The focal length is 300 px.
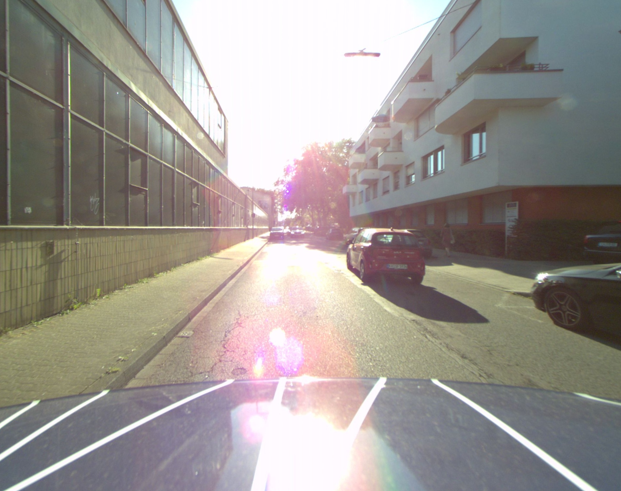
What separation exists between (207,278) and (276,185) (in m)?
58.0

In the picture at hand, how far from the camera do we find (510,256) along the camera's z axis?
45.2ft

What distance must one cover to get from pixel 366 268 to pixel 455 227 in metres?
14.0

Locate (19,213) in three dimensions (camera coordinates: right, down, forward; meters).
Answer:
(-4.05, -0.44, 3.72)

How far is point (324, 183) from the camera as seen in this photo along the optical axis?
200 ft

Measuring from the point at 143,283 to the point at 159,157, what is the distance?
3.62m

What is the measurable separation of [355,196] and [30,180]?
132 feet

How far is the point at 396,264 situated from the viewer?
7.16 metres

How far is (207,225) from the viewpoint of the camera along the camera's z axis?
1384cm

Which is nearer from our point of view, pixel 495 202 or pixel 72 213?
pixel 72 213

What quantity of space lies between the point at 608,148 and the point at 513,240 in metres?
4.93

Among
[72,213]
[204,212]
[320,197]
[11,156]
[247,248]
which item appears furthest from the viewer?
[320,197]

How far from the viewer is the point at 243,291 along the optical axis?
304 inches

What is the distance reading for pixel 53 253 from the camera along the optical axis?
13.6ft

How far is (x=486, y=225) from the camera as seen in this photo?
16.2 m

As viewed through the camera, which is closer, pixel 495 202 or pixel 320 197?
pixel 495 202

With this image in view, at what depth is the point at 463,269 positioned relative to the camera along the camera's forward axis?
44.3 feet

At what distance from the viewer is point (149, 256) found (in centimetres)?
741

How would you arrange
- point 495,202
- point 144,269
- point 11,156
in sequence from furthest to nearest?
point 495,202
point 144,269
point 11,156

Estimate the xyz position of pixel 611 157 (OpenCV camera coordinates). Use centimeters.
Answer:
(1188, -355, 1281)

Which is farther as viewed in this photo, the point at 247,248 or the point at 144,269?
the point at 247,248

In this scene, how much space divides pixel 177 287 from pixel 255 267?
16.2ft

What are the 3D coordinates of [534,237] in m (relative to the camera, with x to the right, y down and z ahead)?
(8.91, -0.37, 12.82)
